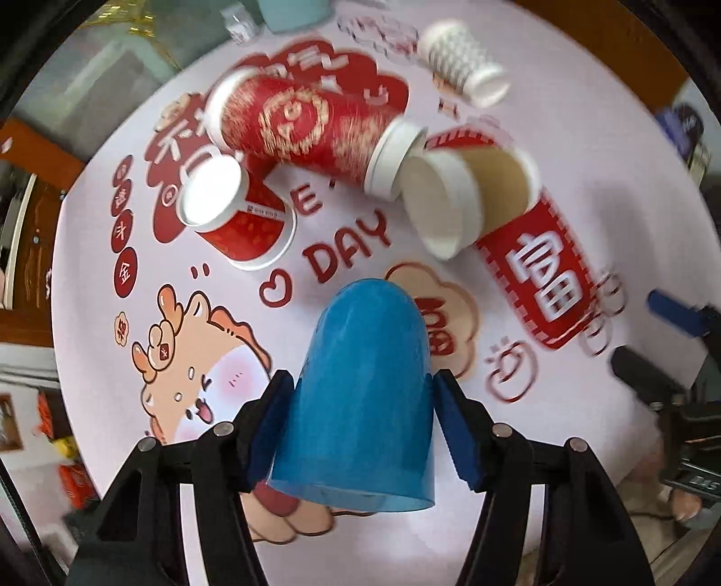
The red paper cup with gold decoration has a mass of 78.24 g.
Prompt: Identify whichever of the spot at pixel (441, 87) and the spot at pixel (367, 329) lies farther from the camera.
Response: The spot at pixel (441, 87) sits farther back.

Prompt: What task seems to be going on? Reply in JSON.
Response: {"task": "gripping an upside-down blue cup over a table with other cups"}

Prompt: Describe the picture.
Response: A black gripper holds an upside-down blue cup above a round table with a pink, cartoon-decorated cover, with several paper cups lying or standing nearby.

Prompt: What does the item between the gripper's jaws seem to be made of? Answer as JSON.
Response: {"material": "plastic"}

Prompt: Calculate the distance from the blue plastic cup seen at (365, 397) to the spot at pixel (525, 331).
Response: That's roughly 0.156 m.

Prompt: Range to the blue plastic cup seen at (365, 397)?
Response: Looks like 0.092 m.

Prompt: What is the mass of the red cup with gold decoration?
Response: 78.24 g

